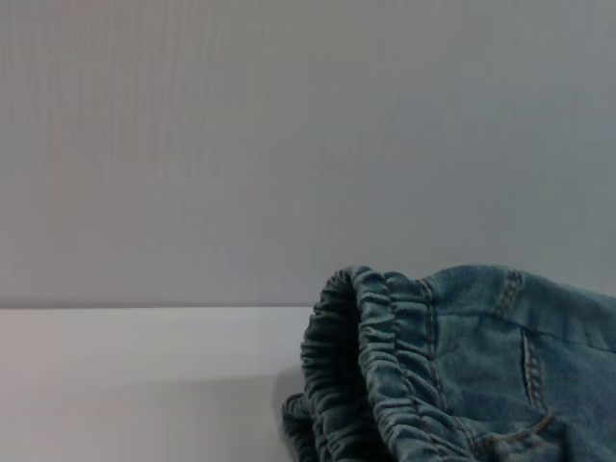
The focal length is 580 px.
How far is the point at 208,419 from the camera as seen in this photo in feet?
0.942

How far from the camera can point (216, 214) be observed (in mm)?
318

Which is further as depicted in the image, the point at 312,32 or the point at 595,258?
the point at 595,258

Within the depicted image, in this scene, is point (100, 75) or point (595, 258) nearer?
point (100, 75)

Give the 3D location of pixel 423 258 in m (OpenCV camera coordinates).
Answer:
(0.077, 0.015, 0.371)

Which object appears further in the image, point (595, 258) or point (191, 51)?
point (595, 258)

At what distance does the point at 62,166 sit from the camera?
0.932 ft

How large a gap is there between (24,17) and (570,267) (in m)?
0.353

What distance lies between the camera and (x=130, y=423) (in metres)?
0.274

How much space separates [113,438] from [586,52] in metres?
0.305

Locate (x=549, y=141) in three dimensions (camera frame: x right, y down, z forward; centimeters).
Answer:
(14.2, -5.3, 34.0)

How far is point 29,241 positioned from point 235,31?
0.489 ft

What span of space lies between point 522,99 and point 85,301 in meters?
0.266

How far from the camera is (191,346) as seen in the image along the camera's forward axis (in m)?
0.331

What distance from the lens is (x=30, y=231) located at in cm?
29.9

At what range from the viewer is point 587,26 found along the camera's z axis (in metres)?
0.307

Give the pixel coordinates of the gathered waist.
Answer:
(374, 366)

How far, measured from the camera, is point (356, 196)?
0.333m
